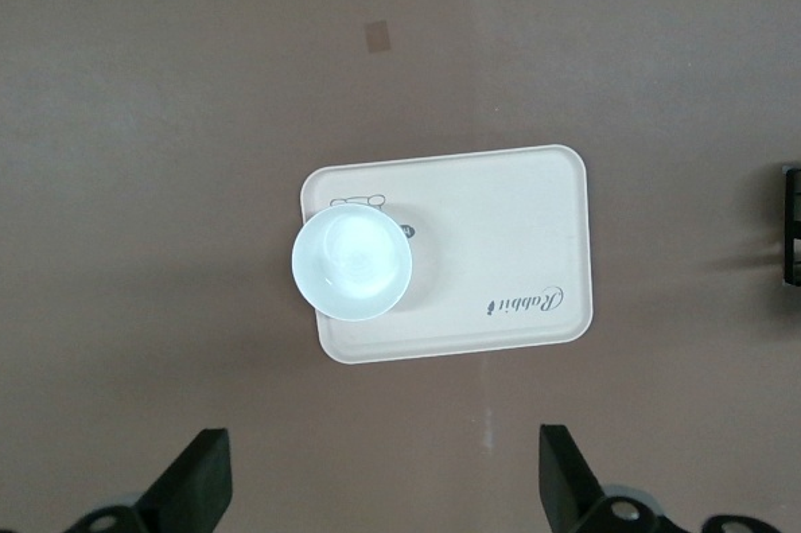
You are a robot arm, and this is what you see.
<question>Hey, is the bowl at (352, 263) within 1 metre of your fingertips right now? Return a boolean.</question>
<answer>true</answer>
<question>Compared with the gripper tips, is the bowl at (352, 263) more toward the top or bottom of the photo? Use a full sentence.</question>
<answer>The bowl at (352, 263) is closer to the top edge than the gripper tips.</answer>
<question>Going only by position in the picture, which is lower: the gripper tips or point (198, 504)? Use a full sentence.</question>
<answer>In the picture, point (198, 504) appears lower than the gripper tips.</answer>
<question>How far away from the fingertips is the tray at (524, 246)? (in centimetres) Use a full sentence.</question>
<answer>The straight-line distance between the gripper tips and the tray at (524, 246) is 43.3 centimetres.</answer>
